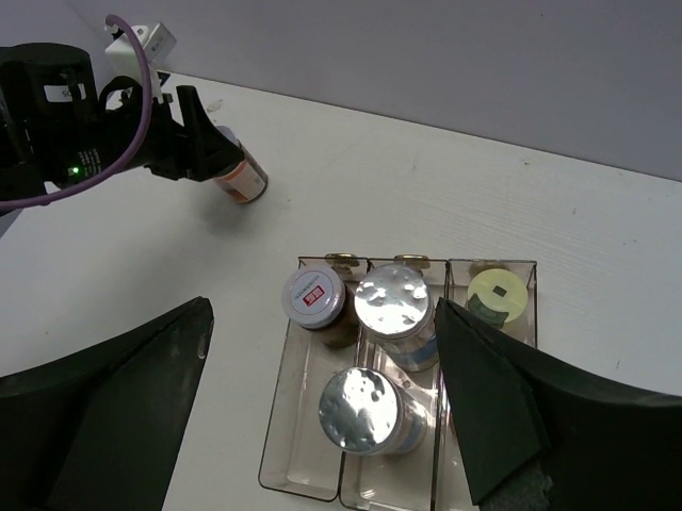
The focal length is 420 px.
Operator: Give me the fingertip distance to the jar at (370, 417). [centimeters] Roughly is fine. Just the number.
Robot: 16
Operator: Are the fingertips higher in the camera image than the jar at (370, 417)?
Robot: yes
